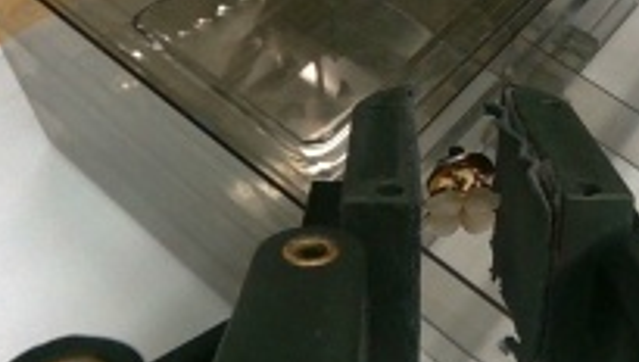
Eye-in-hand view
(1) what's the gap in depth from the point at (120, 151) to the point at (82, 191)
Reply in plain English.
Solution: The point at (82, 191) is more remote from the camera than the point at (120, 151) by 53 mm.
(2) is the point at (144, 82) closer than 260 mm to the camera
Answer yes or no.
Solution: Yes.
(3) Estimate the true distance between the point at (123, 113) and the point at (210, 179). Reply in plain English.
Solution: The distance separating the point at (123, 113) and the point at (210, 179) is roughly 33 mm.
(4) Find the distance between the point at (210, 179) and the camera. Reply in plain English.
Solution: The z-distance from the camera to the point at (210, 179) is 158 mm.
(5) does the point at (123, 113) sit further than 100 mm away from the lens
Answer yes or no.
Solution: Yes.
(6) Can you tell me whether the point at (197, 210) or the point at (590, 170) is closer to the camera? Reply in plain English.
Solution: The point at (197, 210) and the point at (590, 170) differ in depth, and the closer of them is the point at (590, 170).
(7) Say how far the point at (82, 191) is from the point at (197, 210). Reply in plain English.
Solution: The distance of the point at (82, 191) from the point at (197, 210) is about 87 mm.
